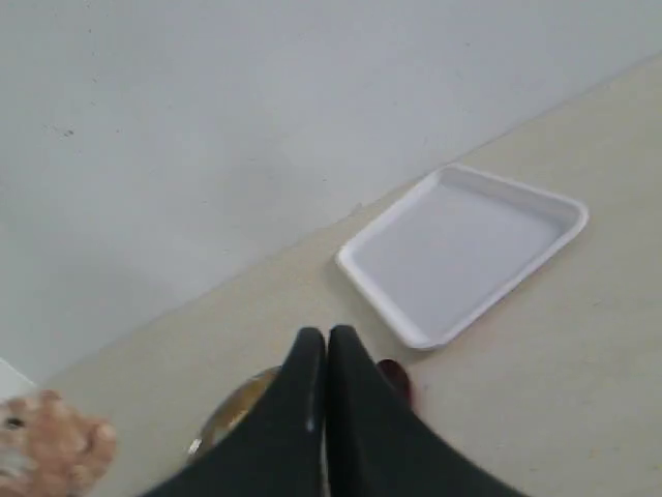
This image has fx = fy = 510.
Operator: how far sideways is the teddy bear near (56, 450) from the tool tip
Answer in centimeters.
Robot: 22.0 centimeters to the left to line up with the teddy bear near (56, 450).
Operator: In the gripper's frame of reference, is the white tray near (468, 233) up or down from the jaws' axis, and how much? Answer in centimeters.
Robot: The TCP, moving up or down in gripper coordinates to center on the white tray near (468, 233), needs to go 11.9 centimeters down.
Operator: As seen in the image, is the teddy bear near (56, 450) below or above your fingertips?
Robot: In the image, the teddy bear near (56, 450) is below the fingertips.
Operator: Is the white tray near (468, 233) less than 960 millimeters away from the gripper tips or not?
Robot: Yes
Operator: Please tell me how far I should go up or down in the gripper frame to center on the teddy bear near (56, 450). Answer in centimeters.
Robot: For the arm to point straight at the teddy bear near (56, 450), its up/down shift in the tool frame is 24.7 centimeters down.
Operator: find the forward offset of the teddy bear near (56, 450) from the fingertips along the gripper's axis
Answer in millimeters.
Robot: Roughly 232 millimeters ahead of the tips.
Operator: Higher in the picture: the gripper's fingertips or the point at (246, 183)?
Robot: In the picture, the point at (246, 183) appears higher than the gripper's fingertips.
